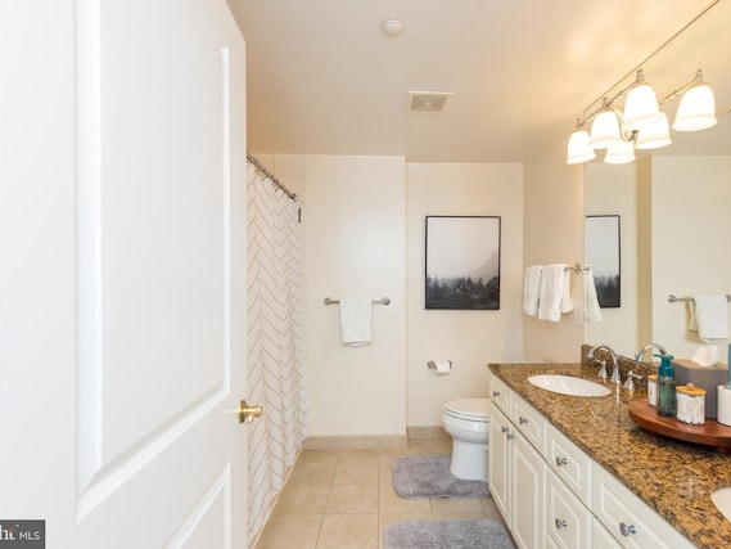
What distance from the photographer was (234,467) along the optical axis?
0.96 metres

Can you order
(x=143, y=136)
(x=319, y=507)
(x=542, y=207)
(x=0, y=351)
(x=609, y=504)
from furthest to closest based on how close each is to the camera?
(x=542, y=207) → (x=319, y=507) → (x=609, y=504) → (x=143, y=136) → (x=0, y=351)

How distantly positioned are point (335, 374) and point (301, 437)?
0.53 metres

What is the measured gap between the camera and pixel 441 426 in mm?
2959

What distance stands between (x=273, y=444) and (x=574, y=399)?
1.58 metres

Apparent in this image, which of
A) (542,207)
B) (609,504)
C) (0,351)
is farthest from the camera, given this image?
(542,207)

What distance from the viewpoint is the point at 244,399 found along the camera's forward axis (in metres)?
1.04

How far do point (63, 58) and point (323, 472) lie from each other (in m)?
2.63

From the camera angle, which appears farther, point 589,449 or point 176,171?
point 589,449

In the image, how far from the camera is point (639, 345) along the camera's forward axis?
65.5 inches

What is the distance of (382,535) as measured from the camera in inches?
73.2

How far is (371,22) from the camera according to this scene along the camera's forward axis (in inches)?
52.7

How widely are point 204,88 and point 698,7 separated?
171 centimetres

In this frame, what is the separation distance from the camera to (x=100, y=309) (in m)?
0.49

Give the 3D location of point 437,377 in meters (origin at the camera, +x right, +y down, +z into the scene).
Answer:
(0.61, 0.86, 2.98)

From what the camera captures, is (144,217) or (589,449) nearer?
(144,217)

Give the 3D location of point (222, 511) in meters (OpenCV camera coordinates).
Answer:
(-0.35, 0.59, 0.89)

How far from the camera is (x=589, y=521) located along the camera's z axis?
1074 mm

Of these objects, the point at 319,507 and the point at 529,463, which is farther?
the point at 319,507

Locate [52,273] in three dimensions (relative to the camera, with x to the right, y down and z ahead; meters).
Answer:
(-0.37, 0.00, 0.42)

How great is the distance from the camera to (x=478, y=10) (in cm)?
128

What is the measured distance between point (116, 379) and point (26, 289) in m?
0.19

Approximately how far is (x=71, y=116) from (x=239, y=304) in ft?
2.02
